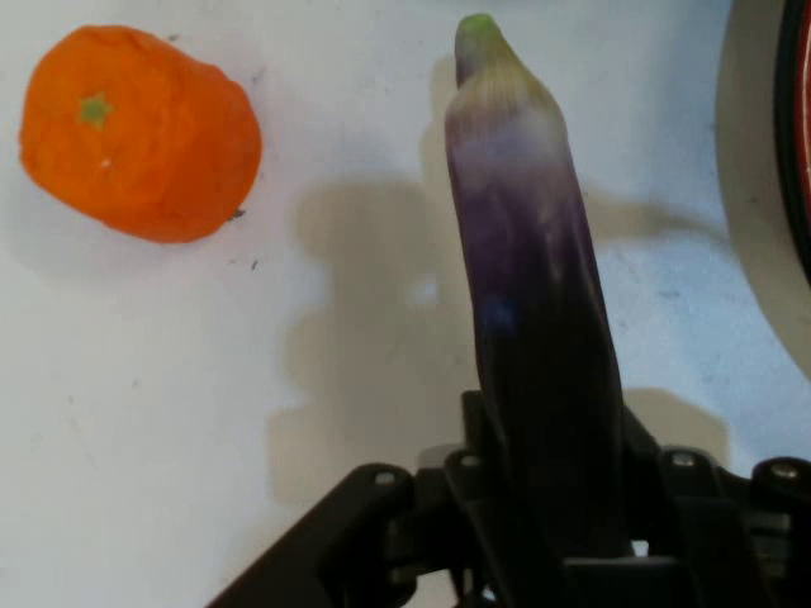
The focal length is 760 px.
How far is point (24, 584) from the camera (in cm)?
26.7
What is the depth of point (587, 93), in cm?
23.8
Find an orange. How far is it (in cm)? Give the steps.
Location: (141, 133)
Edge pixels: (97, 219), (181, 52)
Apparent size = √((181 − 97)² + (219 − 52)²) = 187 px
Physical size ≈ 5.2 cm
Depth = focal length × physical size / apparent size = 760 × 5.2 / 187 = 21.1 cm
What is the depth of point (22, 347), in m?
0.267
